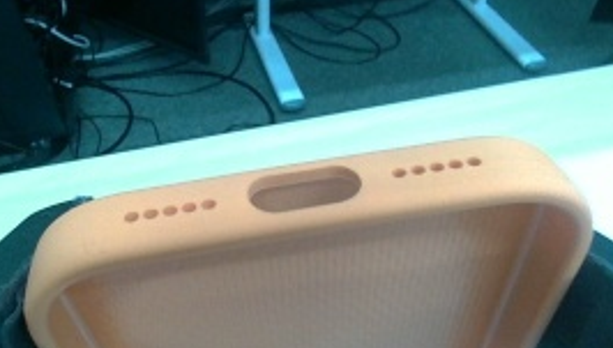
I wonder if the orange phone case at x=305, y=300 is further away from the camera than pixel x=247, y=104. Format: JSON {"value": false}
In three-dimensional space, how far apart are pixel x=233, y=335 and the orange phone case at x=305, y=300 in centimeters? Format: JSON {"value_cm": 1.4}
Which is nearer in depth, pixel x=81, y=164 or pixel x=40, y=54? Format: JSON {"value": "pixel x=81, y=164"}
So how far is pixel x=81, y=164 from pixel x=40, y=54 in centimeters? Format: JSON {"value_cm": 99.1}
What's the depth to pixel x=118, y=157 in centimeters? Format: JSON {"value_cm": 32.9}
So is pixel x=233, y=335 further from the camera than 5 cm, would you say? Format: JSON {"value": true}
